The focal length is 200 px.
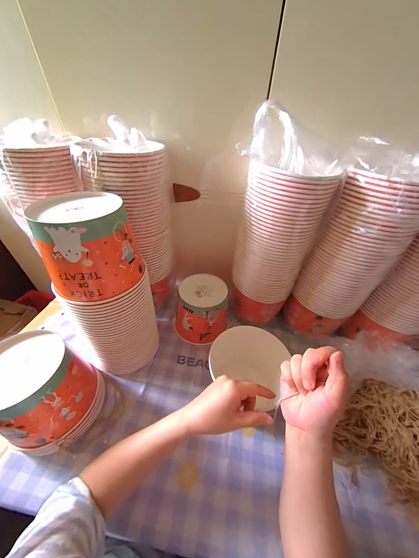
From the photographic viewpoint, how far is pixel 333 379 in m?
0.214

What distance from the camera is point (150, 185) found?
39.8 centimetres

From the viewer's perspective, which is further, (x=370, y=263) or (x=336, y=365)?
(x=370, y=263)

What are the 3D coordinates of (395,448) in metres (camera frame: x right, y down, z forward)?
(0.345, 0.314, 0.372)

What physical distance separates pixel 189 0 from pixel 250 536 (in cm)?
127.4

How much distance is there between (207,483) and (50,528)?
0.755ft

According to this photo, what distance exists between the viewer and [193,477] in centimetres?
35.6

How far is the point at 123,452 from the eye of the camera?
280mm

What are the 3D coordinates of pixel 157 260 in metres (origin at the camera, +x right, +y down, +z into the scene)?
(-0.133, -0.047, 0.512)

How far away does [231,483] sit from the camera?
356mm

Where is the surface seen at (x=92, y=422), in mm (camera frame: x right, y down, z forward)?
(-240, 293, 411)

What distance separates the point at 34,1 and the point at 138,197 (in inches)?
17.26

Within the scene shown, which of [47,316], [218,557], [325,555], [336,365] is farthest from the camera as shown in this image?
[47,316]

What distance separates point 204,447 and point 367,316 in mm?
479

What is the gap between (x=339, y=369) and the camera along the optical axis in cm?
21.3

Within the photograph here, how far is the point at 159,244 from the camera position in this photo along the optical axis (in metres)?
0.494

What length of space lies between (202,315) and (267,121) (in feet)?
1.380

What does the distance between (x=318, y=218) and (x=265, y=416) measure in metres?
0.350

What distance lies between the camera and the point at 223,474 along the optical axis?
0.364m

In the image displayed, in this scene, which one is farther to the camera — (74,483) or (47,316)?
(47,316)

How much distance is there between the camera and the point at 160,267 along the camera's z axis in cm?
53.1

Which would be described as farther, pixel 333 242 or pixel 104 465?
pixel 333 242

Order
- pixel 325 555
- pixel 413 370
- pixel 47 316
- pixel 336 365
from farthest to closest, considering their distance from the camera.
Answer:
pixel 47 316
pixel 413 370
pixel 325 555
pixel 336 365
